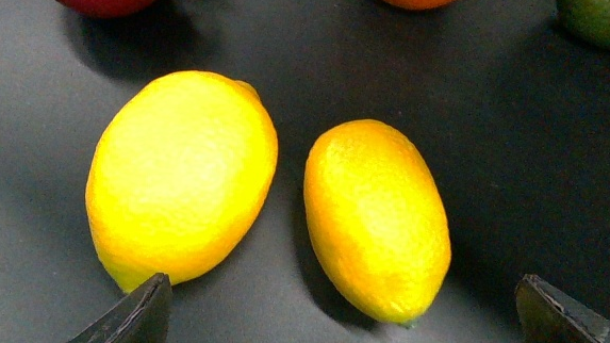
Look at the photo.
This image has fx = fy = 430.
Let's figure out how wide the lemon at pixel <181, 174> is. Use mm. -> Approximately 68 millimeters.
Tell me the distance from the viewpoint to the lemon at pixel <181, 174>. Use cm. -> Approximately 13.6 centimeters.
